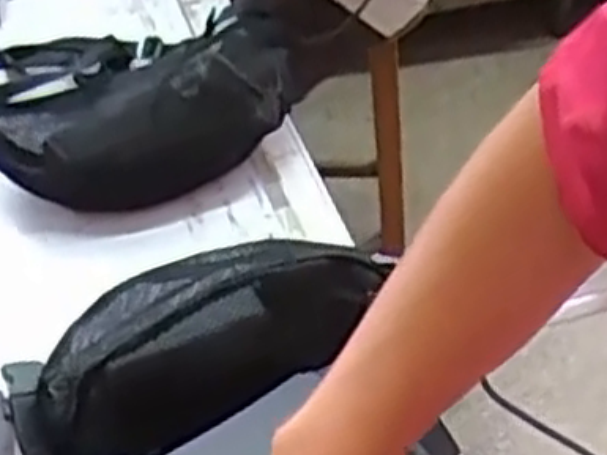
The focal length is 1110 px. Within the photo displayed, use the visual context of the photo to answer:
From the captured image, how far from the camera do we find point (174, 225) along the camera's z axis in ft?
3.174

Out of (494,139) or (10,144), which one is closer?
(494,139)

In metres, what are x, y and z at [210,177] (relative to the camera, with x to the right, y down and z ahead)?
(-0.084, -0.046, 1.005)

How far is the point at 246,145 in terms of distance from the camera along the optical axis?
1.027 m

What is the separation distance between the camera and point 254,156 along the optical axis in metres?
1.009

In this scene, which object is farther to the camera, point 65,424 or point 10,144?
point 10,144

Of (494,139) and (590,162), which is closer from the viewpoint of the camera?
(590,162)

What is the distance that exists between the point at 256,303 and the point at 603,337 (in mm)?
277

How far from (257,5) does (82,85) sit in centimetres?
17.9

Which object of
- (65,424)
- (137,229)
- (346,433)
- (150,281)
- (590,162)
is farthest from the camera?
(137,229)

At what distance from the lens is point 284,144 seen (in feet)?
3.362

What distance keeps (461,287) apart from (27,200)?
1.763 feet

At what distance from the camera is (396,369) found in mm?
494

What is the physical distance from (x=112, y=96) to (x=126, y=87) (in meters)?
0.015

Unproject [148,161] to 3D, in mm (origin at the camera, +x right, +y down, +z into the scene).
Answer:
(-135, -58, 973)

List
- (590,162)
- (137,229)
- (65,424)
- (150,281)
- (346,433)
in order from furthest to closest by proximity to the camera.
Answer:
1. (137,229)
2. (150,281)
3. (65,424)
4. (346,433)
5. (590,162)

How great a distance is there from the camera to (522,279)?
508 millimetres

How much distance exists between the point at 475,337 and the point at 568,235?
64mm

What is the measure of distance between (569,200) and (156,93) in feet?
1.888

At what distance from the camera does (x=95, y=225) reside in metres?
0.956

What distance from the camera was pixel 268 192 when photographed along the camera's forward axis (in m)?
0.975

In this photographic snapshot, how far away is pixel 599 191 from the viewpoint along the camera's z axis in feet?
1.435

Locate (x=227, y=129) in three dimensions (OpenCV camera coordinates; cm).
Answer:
(-6.9, -8.9, 101.6)
